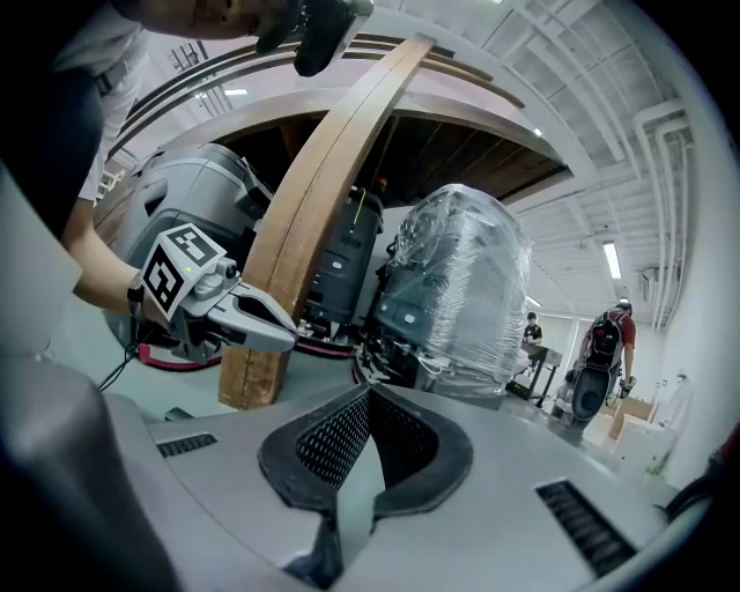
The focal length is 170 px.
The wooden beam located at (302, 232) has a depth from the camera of 38.3 cm.
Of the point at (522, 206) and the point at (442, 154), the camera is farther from the point at (522, 206).
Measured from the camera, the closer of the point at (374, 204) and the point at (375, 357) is the point at (375, 357).
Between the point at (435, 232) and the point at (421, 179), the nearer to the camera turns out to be the point at (435, 232).
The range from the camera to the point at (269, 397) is 39.1 cm.
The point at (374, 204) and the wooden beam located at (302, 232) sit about 78.3 cm from each other.
